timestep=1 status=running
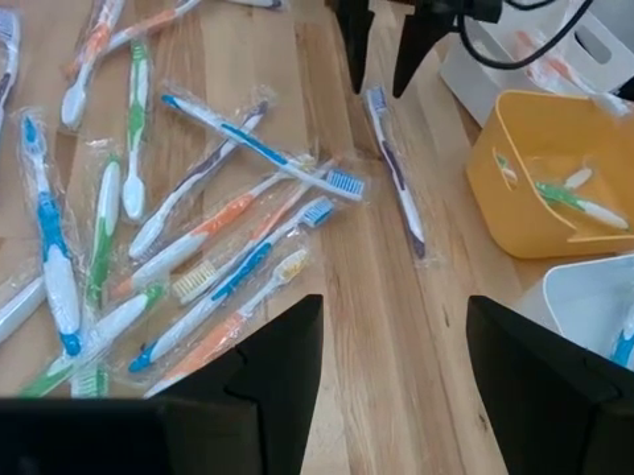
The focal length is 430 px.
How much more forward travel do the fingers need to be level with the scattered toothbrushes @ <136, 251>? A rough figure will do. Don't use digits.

Six inches

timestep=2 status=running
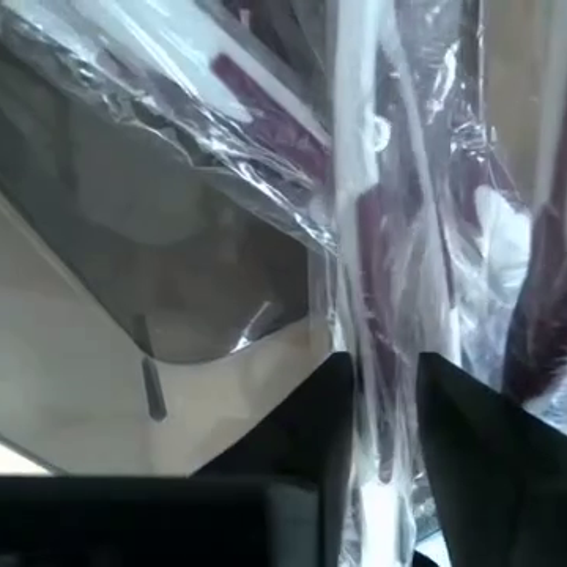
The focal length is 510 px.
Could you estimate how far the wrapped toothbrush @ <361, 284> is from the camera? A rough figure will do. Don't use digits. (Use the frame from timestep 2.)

Four inches

